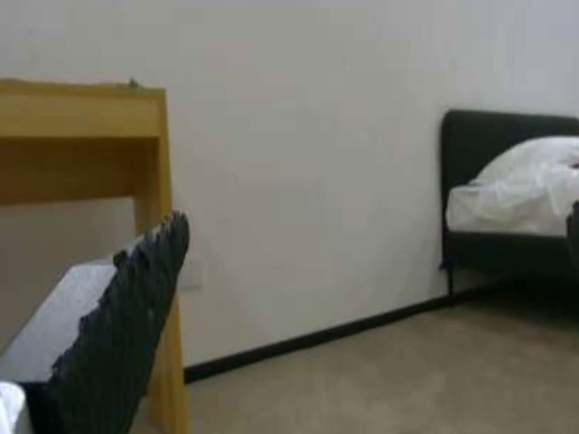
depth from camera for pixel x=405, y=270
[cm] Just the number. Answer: 233.6
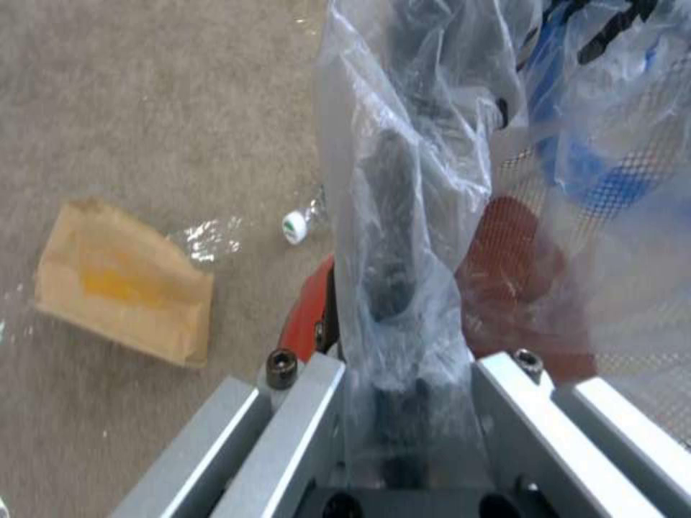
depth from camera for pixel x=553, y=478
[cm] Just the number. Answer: 6.3
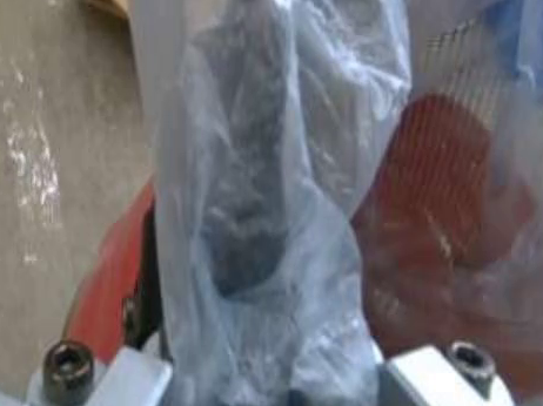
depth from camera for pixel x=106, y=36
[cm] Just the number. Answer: 62.5
